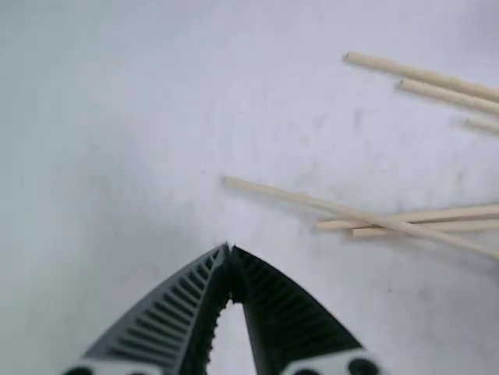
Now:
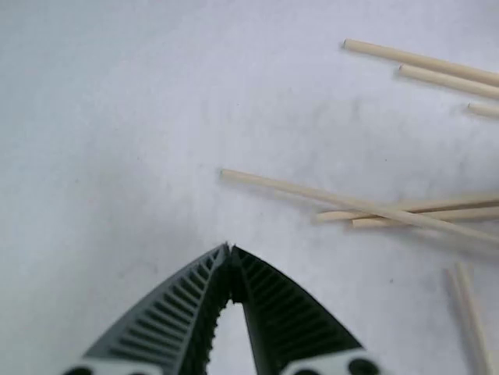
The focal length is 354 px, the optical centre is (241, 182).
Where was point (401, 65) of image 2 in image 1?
[402, 79]
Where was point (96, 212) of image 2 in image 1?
[97, 216]
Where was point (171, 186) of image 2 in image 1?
[174, 192]
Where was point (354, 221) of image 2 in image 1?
[354, 230]
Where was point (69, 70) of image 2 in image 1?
[73, 76]
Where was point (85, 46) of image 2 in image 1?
[90, 53]
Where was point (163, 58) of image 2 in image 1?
[167, 66]
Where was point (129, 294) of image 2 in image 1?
[130, 299]
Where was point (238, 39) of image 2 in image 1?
[241, 49]
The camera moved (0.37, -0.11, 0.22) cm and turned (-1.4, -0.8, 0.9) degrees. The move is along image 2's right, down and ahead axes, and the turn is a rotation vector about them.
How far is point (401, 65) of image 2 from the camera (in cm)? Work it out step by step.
In image 1: (402, 79)
Lens distortion: small
With the camera's turn undone = (402, 79) rotated by (1.4, 0.8, -0.9) degrees = (408, 66)
Parallax in x = 408 - 401 = 7 px, too small to triangulate
Estimated depth ≈ 19.7 cm
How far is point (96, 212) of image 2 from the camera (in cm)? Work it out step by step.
In image 1: (97, 216)
Lens distortion: small
With the camera's turn undone = (97, 216) rotated by (1.4, 0.8, -0.9) degrees = (104, 209)
Parallax in x = 104 - 96 = 8 px, too small to triangulate
Estimated depth ≈ 19.4 cm
